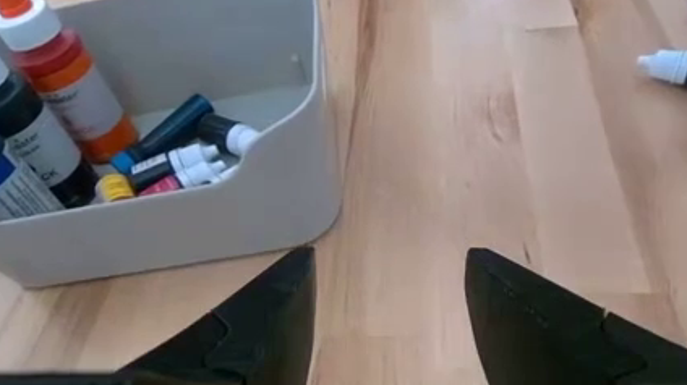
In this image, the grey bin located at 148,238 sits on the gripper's left.
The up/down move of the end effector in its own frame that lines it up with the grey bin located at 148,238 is 0.047 metres down.
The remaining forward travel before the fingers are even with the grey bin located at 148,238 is 0.115 metres.
